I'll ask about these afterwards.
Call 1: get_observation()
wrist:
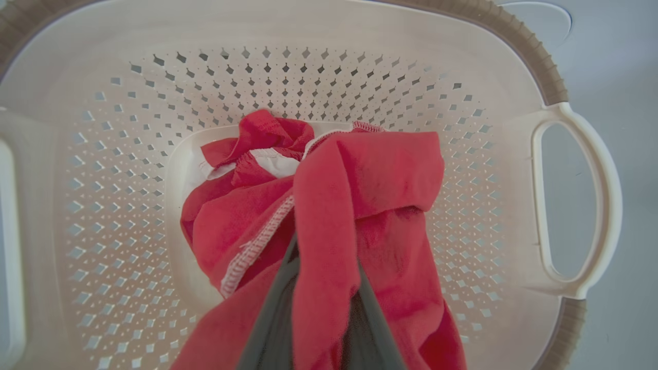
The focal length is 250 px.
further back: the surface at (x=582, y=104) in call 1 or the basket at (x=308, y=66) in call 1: surface at (x=582, y=104) in call 1
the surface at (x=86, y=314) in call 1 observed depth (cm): 16.8
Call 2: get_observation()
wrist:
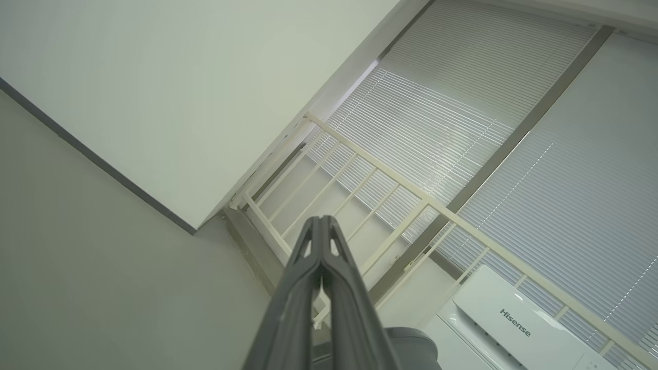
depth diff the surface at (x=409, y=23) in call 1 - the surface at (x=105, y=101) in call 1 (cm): -3.5
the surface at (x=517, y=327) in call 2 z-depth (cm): 42.8
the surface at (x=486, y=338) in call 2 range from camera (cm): 43.5
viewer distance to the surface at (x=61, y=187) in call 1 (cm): 17.5
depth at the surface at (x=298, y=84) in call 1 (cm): 22.1
